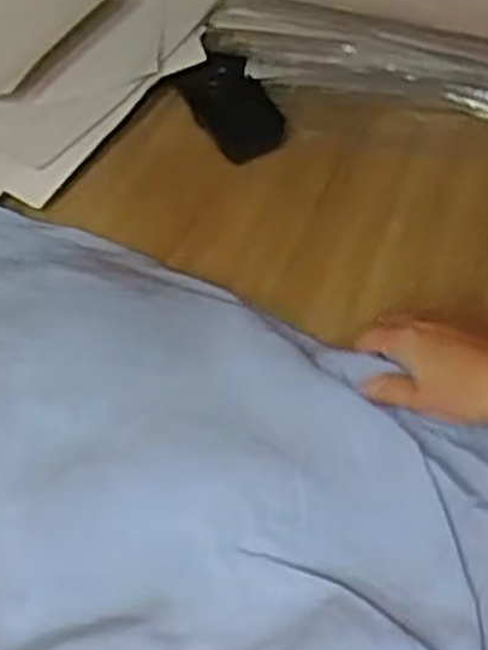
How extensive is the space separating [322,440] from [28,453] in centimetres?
15.9

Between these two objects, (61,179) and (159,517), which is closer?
(159,517)

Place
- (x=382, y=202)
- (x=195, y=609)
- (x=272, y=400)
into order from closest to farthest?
(x=195, y=609) → (x=272, y=400) → (x=382, y=202)

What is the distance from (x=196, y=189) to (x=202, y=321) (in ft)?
0.450

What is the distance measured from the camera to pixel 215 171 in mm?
664

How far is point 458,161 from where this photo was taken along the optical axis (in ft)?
2.127

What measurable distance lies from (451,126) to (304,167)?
0.112 m

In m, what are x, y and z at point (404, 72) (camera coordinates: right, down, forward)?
(0.117, -0.183, 0.658)

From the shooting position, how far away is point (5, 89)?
69.4 centimetres

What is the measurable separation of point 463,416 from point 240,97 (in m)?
0.346

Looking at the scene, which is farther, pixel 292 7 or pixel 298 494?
pixel 292 7

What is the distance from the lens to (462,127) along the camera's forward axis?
2.167 feet

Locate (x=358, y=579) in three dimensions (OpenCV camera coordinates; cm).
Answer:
(5.7, 12.6, 45.9)

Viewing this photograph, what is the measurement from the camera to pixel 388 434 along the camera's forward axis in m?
0.493

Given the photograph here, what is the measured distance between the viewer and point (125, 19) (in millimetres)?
743

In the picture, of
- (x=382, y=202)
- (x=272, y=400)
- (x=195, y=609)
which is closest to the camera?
(x=195, y=609)

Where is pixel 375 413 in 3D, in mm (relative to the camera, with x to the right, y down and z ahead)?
(72, 48, 499)

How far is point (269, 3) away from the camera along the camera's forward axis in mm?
681

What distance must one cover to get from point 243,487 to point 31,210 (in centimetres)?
26.5

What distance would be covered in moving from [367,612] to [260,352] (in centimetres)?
16.2

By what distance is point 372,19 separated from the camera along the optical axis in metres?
0.649

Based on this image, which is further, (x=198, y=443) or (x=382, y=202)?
(x=382, y=202)

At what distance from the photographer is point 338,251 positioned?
0.620m
